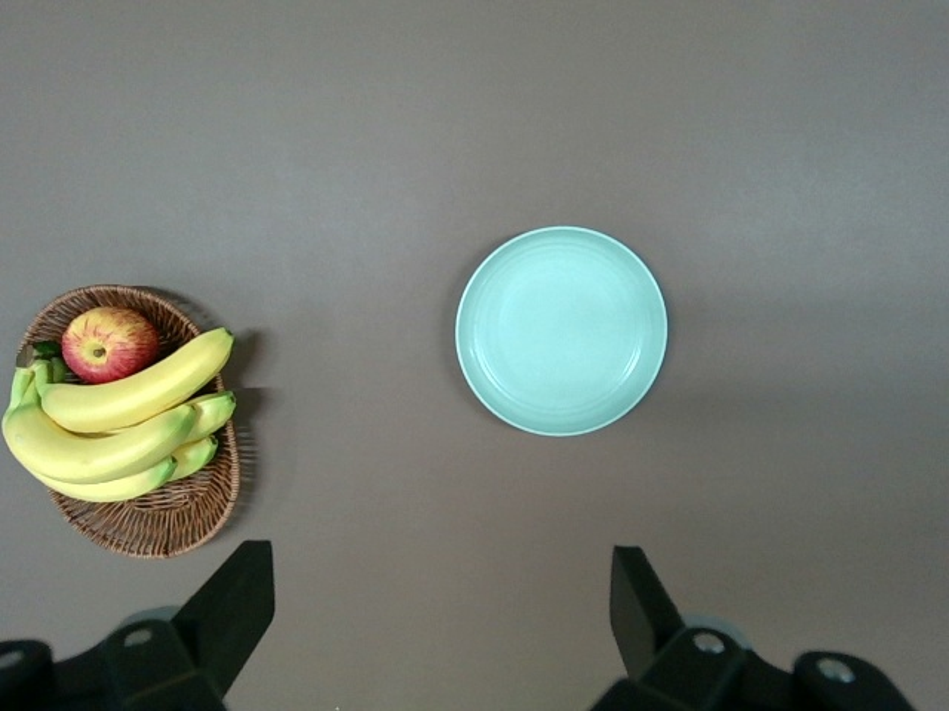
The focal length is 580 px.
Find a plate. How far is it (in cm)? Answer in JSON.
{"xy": [559, 331], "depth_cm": 56.1}
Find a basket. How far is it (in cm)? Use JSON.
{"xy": [163, 520], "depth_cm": 59.6}
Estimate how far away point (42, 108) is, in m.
0.539
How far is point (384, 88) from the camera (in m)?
0.529
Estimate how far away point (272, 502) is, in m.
0.606
